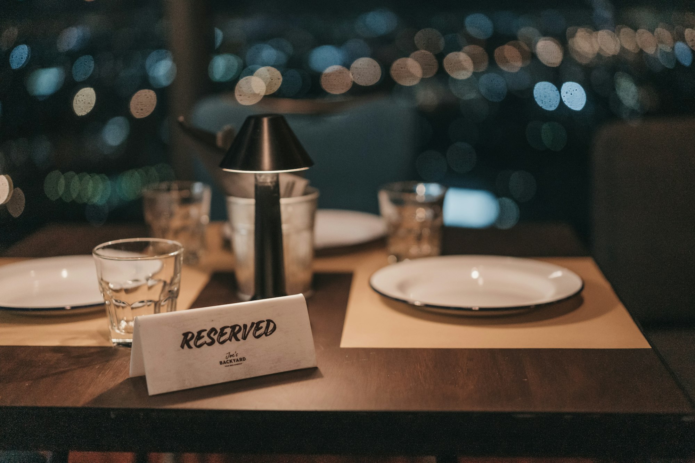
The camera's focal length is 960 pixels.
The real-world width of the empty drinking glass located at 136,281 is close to 10 cm.
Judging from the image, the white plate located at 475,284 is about 27 cm long.
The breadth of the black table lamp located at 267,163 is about 10 cm.
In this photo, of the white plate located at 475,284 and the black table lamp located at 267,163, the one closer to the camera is the black table lamp.
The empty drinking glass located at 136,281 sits 102 cm from the camera.
